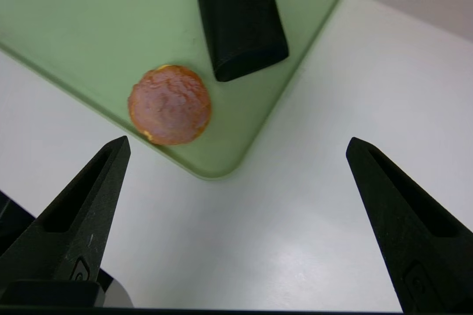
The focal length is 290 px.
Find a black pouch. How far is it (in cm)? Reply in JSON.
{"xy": [244, 34], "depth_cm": 24.5}
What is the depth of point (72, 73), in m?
0.314
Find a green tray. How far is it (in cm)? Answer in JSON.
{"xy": [90, 43], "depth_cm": 31.1}
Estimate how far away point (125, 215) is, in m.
0.299
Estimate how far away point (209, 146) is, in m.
0.284
